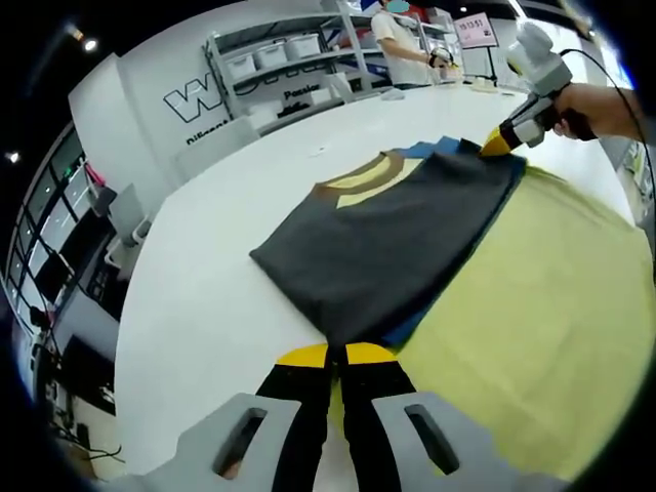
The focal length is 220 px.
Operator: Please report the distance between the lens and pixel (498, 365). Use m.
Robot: 0.080
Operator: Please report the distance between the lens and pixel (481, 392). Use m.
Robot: 0.074
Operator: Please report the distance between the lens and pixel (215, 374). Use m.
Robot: 0.126
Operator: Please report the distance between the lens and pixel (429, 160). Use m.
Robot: 0.238
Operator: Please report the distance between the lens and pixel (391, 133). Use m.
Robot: 0.393
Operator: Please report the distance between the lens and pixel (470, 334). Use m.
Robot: 0.101
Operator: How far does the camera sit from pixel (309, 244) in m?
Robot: 0.198
